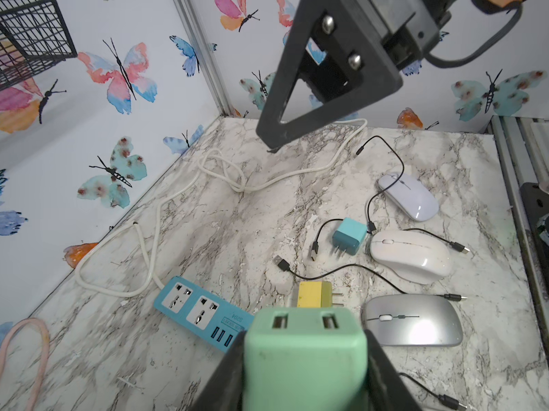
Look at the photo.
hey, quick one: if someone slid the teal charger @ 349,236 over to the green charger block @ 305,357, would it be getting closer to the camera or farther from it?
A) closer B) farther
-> A
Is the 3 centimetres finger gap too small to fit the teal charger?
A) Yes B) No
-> A
